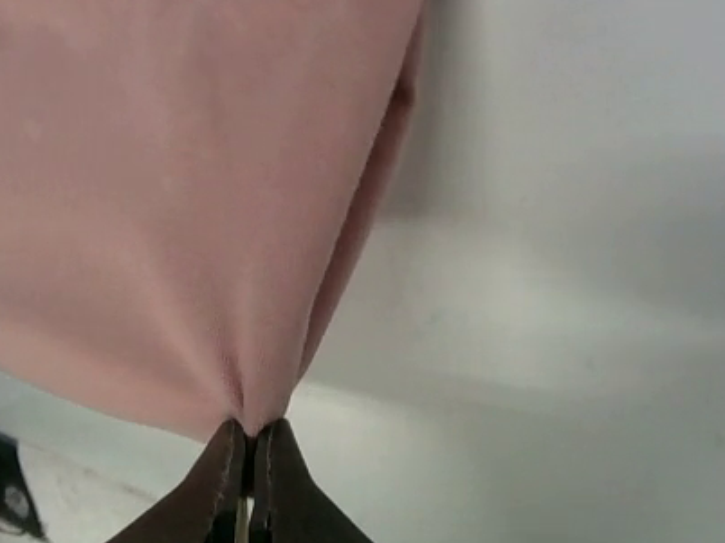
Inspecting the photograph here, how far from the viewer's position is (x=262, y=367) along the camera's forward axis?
15.5 cm

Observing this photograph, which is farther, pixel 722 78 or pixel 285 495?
pixel 722 78

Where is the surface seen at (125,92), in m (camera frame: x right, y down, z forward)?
(-0.079, -0.060, 0.237)

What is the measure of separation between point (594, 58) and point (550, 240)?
0.042m

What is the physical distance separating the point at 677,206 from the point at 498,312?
52 mm

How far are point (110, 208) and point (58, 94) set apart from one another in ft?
0.160

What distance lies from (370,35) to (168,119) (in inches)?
3.18

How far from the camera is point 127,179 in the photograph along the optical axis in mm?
243

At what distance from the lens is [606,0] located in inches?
6.09

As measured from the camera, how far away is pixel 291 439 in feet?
0.424

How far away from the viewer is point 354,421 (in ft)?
0.785

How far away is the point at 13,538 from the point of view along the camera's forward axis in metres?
0.496

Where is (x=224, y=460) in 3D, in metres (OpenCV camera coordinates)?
(-0.023, 0.031, 0.113)

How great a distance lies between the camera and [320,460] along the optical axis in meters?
0.257

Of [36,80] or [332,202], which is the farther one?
[36,80]

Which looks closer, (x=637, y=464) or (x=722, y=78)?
(x=722, y=78)

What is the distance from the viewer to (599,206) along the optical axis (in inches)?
6.65

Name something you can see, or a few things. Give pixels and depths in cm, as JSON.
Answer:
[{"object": "fabric", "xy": [156, 156], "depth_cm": 23.3}]
